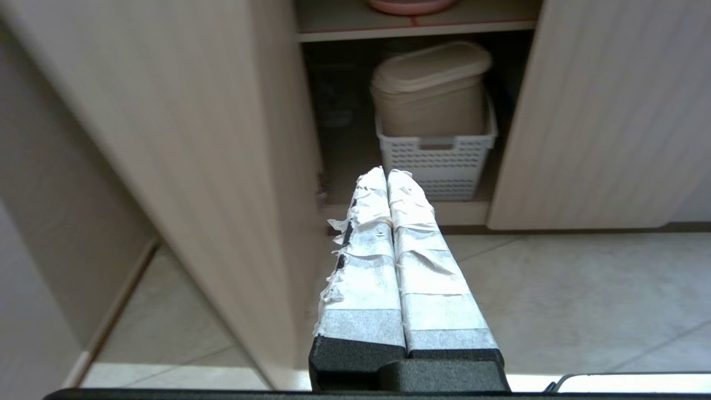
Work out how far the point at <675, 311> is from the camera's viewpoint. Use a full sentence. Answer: By my estimate, the point at <675, 311> is 749 mm from the camera.
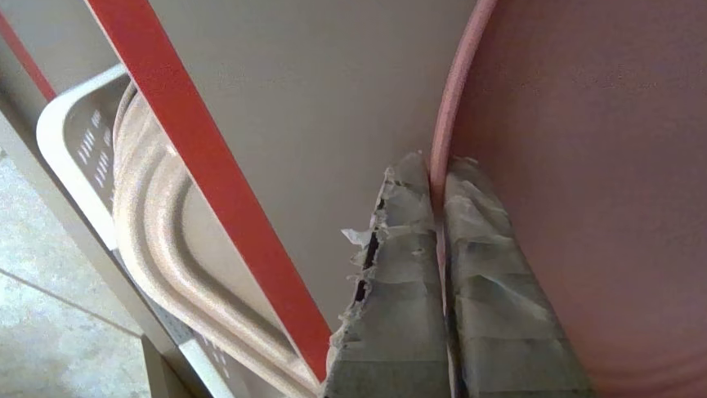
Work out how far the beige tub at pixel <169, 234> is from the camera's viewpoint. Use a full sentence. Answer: By my estimate, the beige tub at pixel <169, 234> is 216 mm from the camera.
